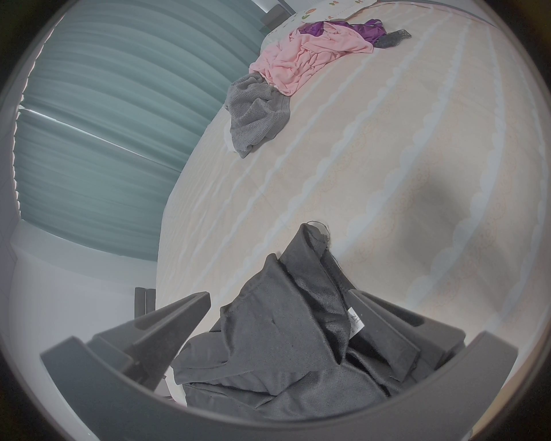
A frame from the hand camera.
Prompt: If I'm looking through this camera, how far away is the surface at (298,196) (cm)? Digits only.
Response: 18.4

Prompt: What's nearer the camera in this picture, the surface at (248,206) or the surface at (212,166)?
Response: surface at (248,206)

Prompt: Next: the surface at (193,301) or the surface at (308,201), which is closer to the camera?
Response: surface at (193,301)

Prompt: What's the distance to the surface at (334,192) from the camera position (cm)? Digits only.
Response: 15.3

Prompt: Find the depth of the surface at (222,158). Measure in cm. Digits only.
Response: 41.2

Prompt: Please determine how far apart the surface at (308,201) and the surface at (334,192) are. Measure in cm. Digits only.
Response: 3.3

Prompt: In three-dimensional space, how far apart are the surface at (298,196) and the surface at (248,206) (cm)? Digits only.
Response: 10.1

